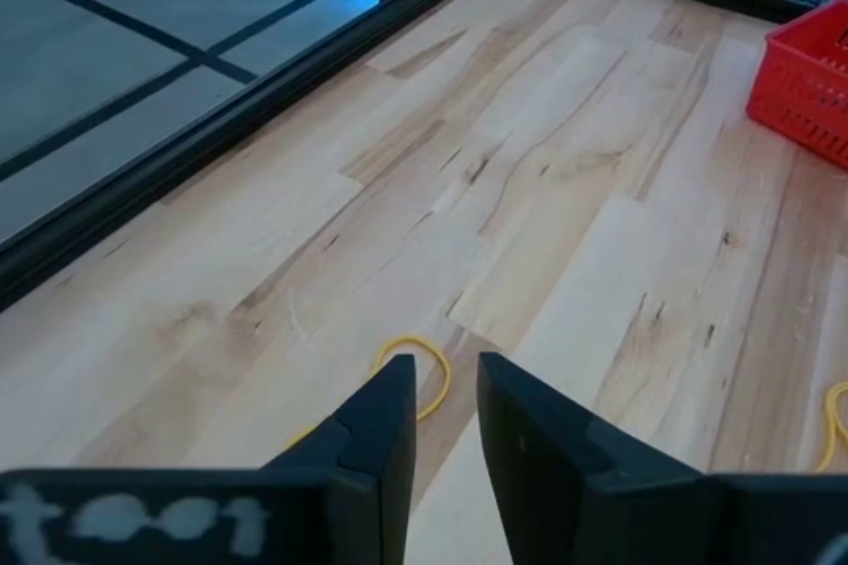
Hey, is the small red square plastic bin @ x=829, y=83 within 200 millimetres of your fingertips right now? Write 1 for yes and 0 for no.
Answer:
0
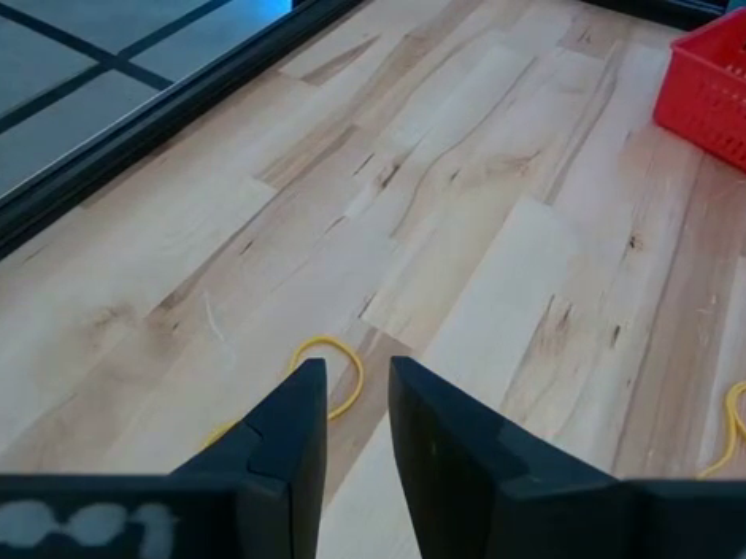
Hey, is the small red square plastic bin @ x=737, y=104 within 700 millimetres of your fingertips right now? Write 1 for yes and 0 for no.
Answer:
1
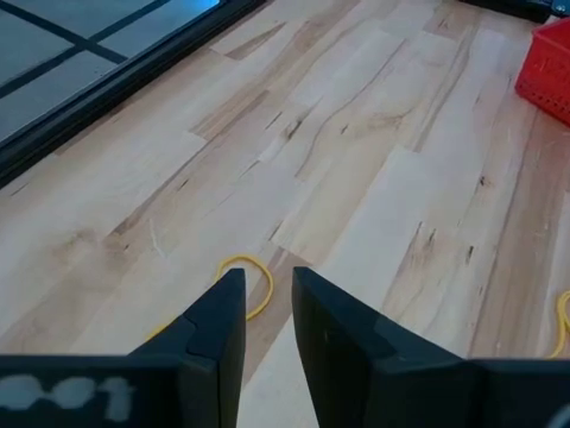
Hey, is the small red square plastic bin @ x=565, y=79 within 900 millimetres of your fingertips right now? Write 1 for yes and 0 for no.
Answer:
1
